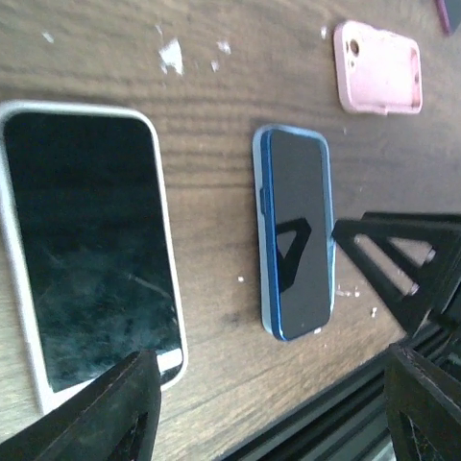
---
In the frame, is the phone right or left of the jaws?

left

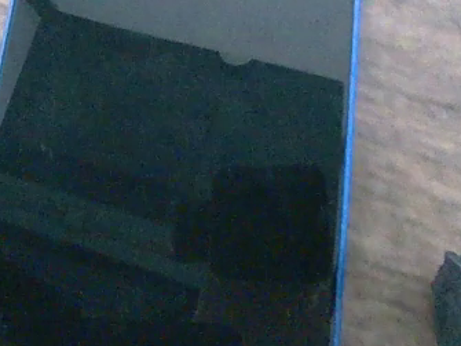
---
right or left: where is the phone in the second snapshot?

left

